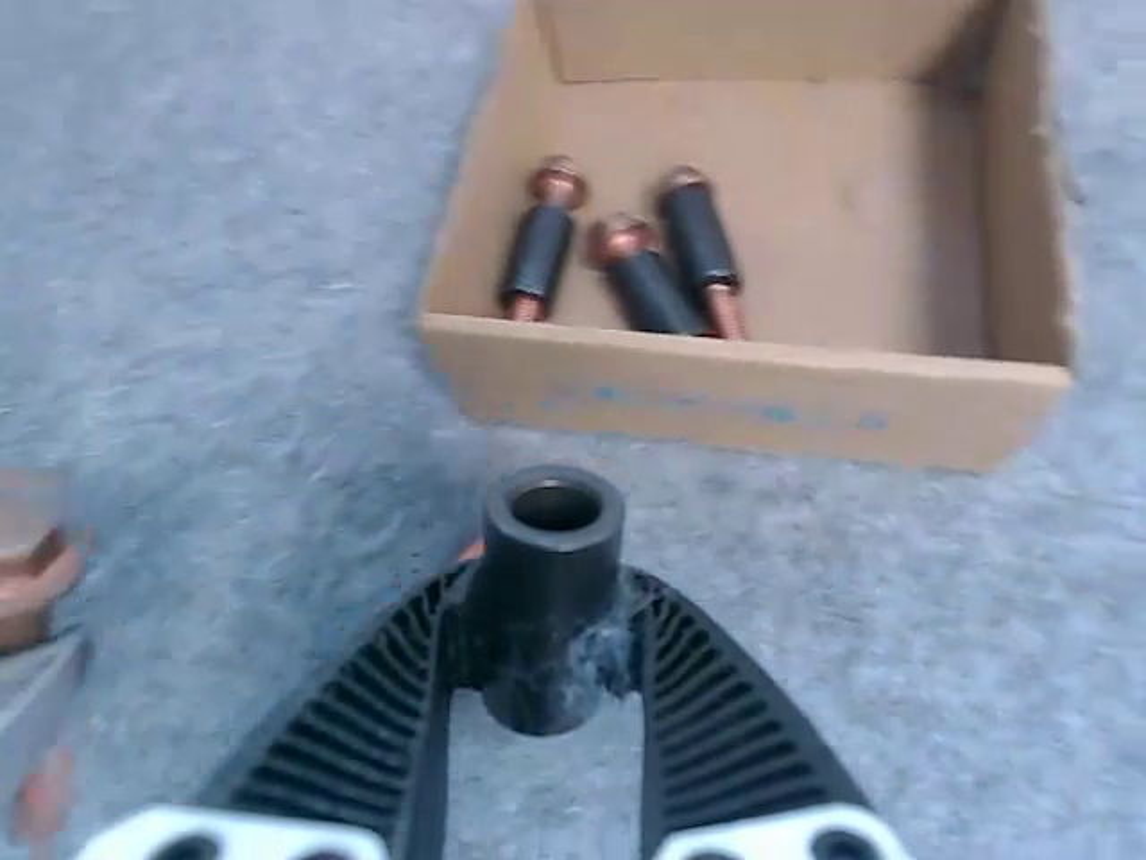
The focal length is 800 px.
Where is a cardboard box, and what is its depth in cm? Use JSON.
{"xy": [872, 138], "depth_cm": 27.2}
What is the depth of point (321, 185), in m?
0.30
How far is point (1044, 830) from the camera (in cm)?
18.1
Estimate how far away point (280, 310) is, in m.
0.28
